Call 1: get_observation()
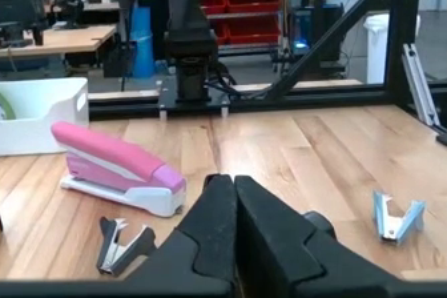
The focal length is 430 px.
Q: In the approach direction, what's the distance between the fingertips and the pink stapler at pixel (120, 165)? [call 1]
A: 32.8 centimeters
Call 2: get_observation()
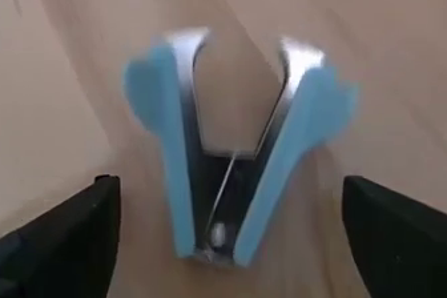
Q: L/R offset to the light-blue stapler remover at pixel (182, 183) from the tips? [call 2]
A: 1.3 centimeters to the left
